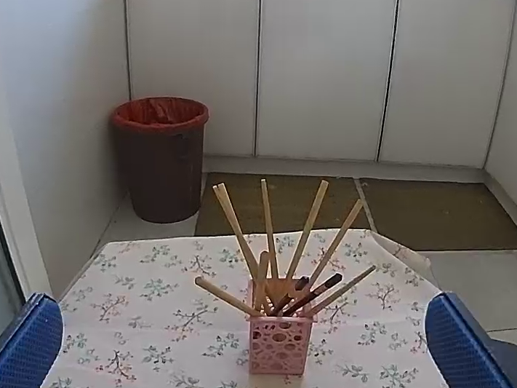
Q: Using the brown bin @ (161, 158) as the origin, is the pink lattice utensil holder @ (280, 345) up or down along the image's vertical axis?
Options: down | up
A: down
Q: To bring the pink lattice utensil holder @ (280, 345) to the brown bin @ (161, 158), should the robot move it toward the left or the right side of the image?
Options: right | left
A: left
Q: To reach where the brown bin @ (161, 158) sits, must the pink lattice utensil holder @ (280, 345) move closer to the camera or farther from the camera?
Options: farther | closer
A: farther
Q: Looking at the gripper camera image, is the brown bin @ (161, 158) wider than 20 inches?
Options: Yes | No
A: No
